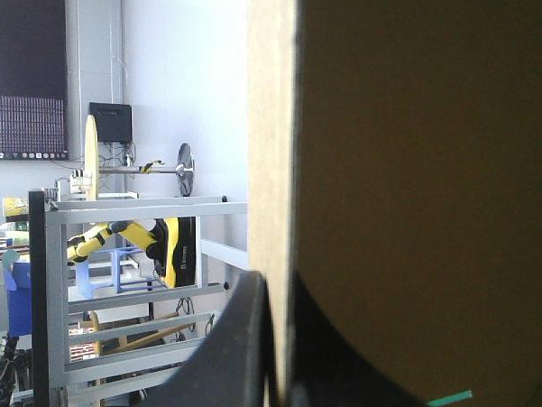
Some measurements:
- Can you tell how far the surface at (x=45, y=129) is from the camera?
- 4.02 m
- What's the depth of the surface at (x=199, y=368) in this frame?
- 0.08 m
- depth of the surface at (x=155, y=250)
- 2.45 m
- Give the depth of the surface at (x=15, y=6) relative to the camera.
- 3.86 m
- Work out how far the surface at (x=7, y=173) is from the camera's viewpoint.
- 3.93 m
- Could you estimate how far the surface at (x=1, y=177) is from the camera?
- 3.91 m
